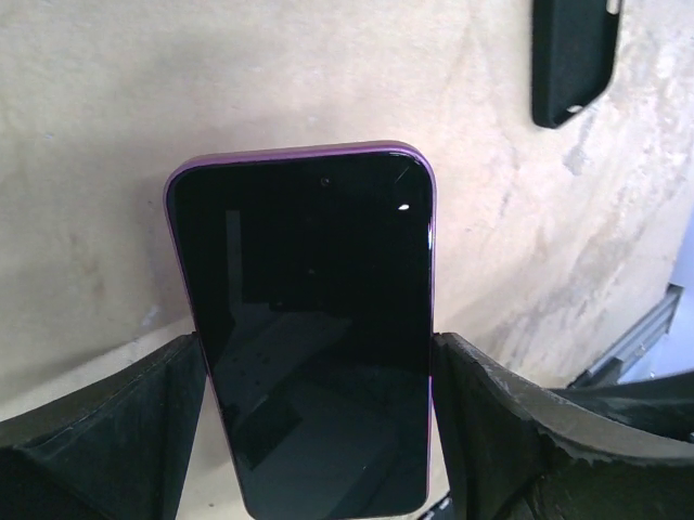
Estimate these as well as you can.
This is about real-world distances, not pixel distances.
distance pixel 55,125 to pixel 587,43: 10.8in
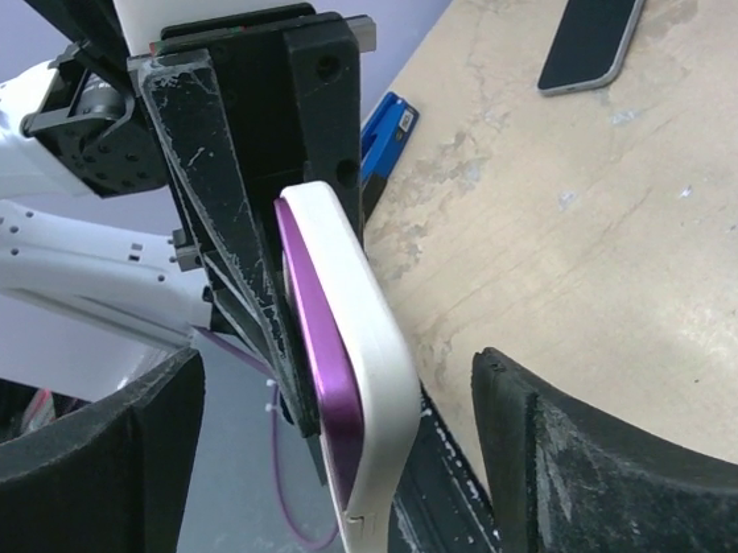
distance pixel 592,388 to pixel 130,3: 12.6in
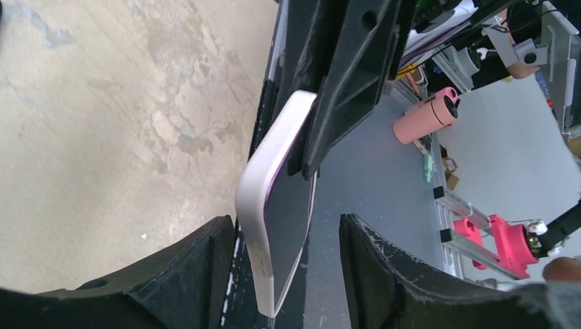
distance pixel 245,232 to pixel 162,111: 12.1in
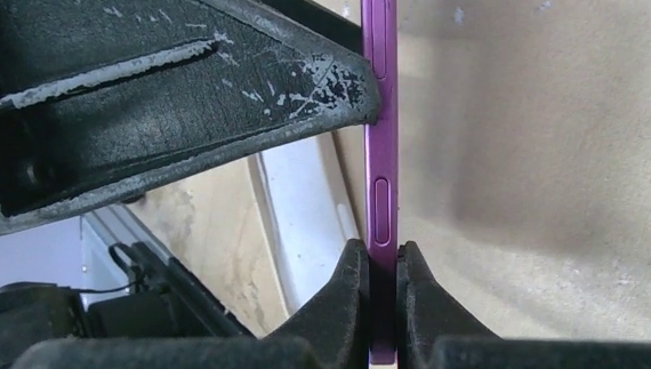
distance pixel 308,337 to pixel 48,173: 2.8in
